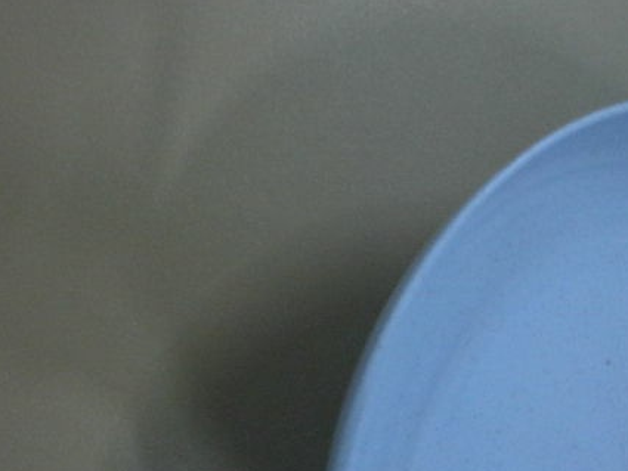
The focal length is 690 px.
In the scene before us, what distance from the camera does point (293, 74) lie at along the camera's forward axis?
0.708 ft

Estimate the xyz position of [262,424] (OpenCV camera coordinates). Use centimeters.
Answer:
(-1.6, 5.8, 21.4)

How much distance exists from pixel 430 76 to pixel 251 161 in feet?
0.228

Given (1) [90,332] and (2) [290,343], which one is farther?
(2) [290,343]

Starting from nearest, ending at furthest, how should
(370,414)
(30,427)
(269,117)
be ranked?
1. (370,414)
2. (30,427)
3. (269,117)

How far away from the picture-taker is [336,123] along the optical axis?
8.70 inches

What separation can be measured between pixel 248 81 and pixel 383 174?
0.176 ft

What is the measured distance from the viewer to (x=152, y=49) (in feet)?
0.658

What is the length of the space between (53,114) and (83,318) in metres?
0.059

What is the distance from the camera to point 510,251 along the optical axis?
0.619ft

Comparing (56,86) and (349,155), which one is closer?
(56,86)

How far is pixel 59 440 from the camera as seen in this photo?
19.4 cm

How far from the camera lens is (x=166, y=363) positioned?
204 mm

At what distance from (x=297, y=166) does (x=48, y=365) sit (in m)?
0.095

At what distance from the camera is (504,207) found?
183 mm

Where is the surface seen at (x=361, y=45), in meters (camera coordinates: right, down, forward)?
(0.015, -0.062, 0.224)

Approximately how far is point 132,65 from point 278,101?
1.81 inches

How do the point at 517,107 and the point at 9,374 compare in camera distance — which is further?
the point at 517,107

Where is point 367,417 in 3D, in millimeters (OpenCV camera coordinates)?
(13, 44, 169)

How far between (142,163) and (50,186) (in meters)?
0.027

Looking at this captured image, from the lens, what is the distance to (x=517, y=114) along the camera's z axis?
0.246 meters

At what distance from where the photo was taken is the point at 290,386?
0.217 meters

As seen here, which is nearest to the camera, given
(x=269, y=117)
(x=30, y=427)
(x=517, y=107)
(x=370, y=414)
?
(x=370, y=414)
